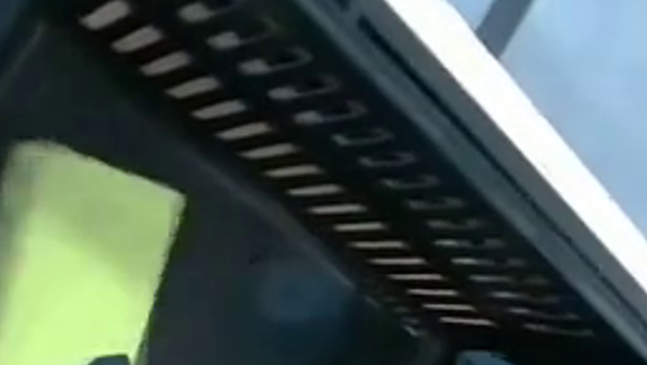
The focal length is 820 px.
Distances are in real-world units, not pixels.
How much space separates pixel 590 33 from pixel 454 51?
1390 mm

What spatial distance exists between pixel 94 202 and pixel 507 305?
0.093m

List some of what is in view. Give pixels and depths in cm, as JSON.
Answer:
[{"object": "green block", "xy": [54, 300], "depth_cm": 13.6}, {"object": "black bin", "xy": [260, 124], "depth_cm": 15.4}]

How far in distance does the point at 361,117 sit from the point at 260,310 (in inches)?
2.54

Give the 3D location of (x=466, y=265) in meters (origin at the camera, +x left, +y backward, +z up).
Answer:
(-0.029, -0.172, -0.017)

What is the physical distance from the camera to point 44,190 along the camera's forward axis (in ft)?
0.442

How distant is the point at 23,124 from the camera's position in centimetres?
14.9

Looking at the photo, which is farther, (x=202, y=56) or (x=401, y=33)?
(x=401, y=33)

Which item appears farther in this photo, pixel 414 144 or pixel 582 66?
pixel 582 66

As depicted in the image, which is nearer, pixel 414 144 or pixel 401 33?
pixel 414 144

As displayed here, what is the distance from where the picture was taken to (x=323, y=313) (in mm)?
196

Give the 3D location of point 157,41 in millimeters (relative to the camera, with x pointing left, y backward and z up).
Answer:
(29, -141, 24)

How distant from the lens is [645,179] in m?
1.627

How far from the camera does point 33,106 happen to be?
0.150m

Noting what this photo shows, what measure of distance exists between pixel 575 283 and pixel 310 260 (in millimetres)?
59

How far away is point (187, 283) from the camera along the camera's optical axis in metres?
0.173

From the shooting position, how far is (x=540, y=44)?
4.714ft

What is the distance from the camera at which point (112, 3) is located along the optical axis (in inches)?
5.36
